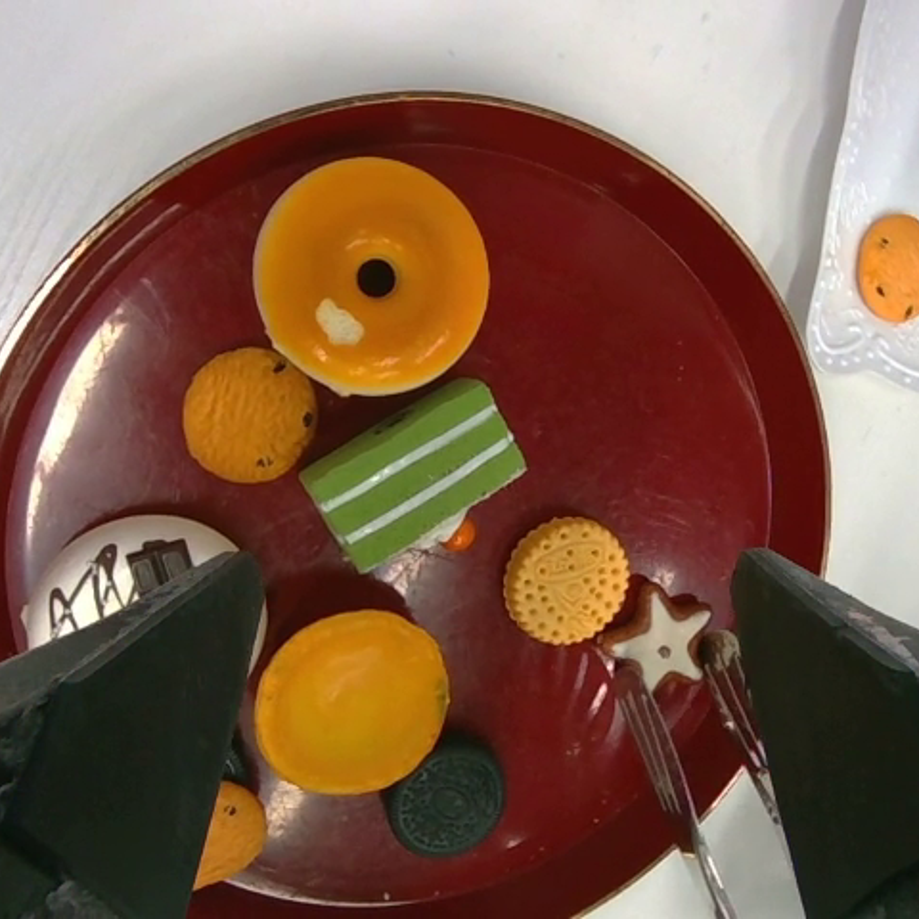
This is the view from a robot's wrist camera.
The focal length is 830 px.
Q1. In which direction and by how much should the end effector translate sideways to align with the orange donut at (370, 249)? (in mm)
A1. 37 millimetres left.

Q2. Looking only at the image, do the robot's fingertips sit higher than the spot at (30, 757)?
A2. Yes.

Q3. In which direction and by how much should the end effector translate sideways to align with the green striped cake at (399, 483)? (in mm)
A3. 31 millimetres left.

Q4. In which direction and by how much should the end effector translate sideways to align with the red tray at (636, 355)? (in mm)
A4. 52 millimetres right.

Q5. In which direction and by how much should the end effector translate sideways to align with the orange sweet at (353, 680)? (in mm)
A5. 47 millimetres left.

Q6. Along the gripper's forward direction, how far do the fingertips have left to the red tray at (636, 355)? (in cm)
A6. 14.8 centimetres or so.

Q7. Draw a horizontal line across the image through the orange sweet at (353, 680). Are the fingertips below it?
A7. No.

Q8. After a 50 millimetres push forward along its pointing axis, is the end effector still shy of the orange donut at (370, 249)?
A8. Yes

